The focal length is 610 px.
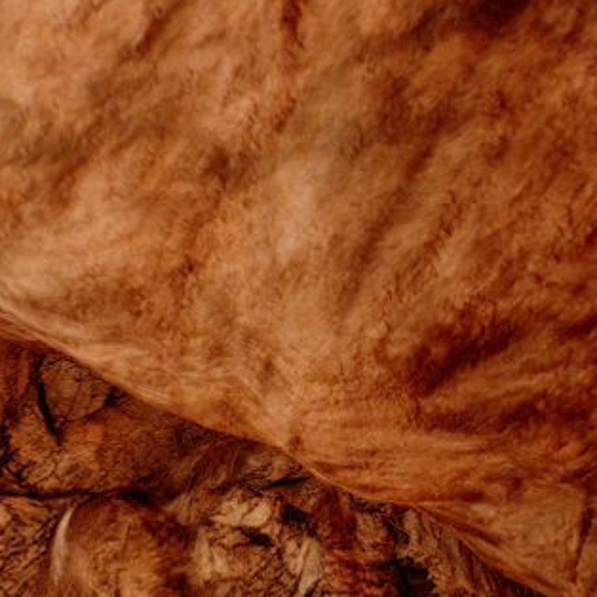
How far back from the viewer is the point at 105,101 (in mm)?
5566

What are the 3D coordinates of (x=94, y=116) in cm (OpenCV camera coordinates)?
(-169, -151, 557)

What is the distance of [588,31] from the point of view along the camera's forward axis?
4460 mm

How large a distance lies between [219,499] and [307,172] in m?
10.9

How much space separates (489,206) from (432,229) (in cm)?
48

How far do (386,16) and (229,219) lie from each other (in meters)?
2.17

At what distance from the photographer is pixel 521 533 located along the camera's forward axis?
7.47 m

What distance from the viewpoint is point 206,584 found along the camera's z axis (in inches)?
506

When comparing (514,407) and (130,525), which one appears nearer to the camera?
(514,407)

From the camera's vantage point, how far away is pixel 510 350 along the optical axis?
543 cm

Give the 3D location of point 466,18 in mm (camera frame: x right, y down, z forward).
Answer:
(1313, -2122, 4760)

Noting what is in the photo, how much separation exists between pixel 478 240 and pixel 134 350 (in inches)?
161

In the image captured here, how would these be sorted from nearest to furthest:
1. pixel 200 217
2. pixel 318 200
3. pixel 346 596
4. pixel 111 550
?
pixel 318 200
pixel 200 217
pixel 346 596
pixel 111 550

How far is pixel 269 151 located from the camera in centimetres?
543

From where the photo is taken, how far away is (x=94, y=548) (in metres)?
13.5

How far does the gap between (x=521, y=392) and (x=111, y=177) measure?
169 inches

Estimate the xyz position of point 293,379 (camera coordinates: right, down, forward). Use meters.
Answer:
(-0.02, 0.85, 6.26)

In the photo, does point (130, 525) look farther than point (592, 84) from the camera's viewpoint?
Yes

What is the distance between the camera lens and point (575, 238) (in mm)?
4688

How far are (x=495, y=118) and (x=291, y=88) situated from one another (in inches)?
65.8

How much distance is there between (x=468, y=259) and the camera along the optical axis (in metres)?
4.94

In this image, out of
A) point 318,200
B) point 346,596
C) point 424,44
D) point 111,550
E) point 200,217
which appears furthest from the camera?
point 111,550
